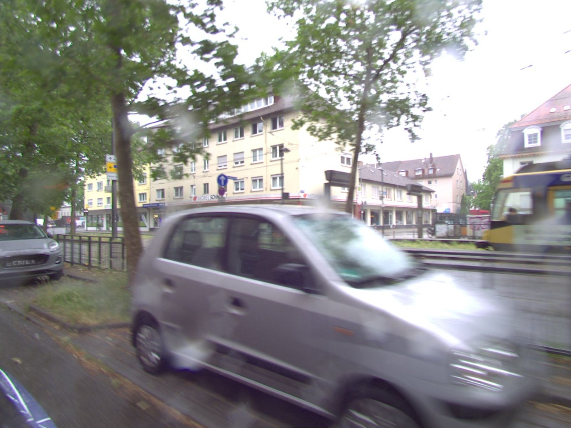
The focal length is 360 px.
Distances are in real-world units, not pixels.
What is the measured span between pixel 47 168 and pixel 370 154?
38.1 feet

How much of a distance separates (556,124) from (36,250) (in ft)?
168

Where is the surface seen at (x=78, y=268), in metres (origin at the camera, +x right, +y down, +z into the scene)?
(-6.28, 1.59, 11.04)

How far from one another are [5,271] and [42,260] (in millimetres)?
691

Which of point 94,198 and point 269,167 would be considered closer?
point 269,167

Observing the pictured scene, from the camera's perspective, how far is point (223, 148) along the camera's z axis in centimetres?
3948

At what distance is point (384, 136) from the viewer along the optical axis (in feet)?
44.0

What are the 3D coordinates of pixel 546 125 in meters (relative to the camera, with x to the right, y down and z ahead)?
(31.44, -10.36, 41.77)

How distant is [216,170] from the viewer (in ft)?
132

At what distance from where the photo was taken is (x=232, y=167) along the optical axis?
38455 mm

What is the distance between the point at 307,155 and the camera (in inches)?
1306

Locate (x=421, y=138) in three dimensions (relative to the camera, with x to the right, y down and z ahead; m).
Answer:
(5.28, -2.84, 13.58)

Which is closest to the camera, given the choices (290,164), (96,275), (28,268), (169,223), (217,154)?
(169,223)

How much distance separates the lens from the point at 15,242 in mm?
8683

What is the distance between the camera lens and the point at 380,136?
13.5m

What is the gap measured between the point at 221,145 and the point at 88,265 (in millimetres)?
30364

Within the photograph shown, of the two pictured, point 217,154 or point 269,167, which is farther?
point 217,154

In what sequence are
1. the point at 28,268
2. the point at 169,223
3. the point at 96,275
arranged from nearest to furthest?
the point at 169,223, the point at 28,268, the point at 96,275

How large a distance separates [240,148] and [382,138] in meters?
25.9

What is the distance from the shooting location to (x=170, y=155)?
7231 millimetres

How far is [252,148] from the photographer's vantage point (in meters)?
36.3

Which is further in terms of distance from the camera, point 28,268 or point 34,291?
point 28,268

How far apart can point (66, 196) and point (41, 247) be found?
3271mm
